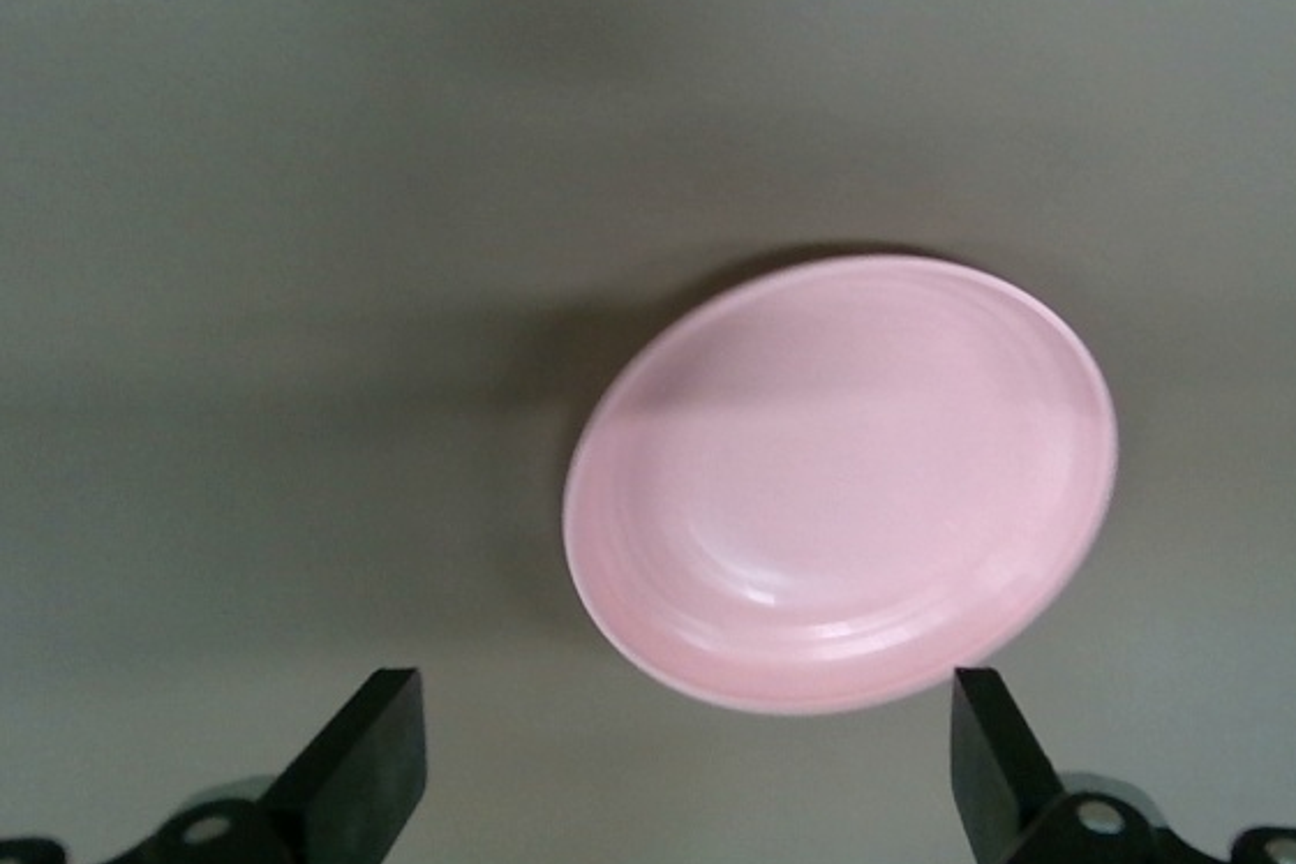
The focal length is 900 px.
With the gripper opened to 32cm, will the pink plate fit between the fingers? Yes.
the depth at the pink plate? 34.1cm.
